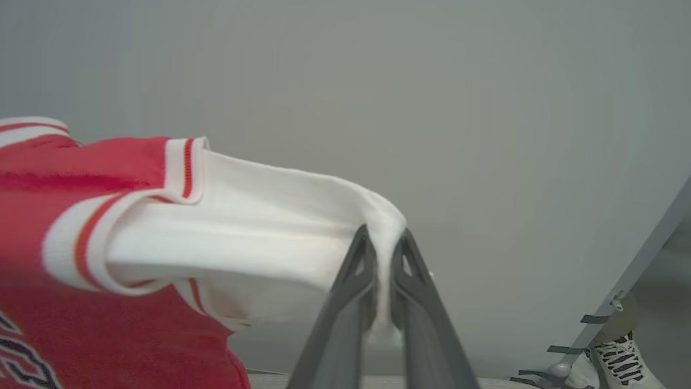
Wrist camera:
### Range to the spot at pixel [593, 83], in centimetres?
28.0 centimetres

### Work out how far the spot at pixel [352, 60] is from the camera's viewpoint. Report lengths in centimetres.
29.3 centimetres

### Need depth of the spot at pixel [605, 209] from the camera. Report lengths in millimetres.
347 millimetres

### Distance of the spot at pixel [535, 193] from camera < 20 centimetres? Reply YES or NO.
NO

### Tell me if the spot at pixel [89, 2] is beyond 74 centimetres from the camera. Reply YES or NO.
NO

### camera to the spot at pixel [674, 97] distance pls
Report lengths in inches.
10.9 inches

